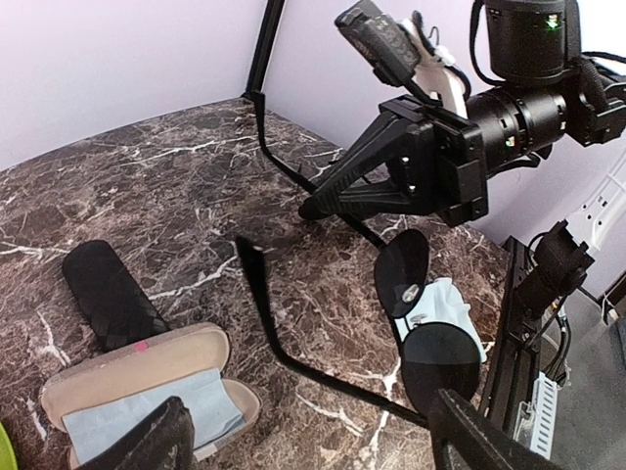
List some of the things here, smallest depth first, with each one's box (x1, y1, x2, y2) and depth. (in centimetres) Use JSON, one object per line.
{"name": "light blue cloth", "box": [63, 369, 245, 464], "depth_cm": 18.6}
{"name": "white power strip", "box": [514, 372, 558, 459], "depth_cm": 29.6}
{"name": "light blue cloth", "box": [406, 278, 487, 363], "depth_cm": 40.3}

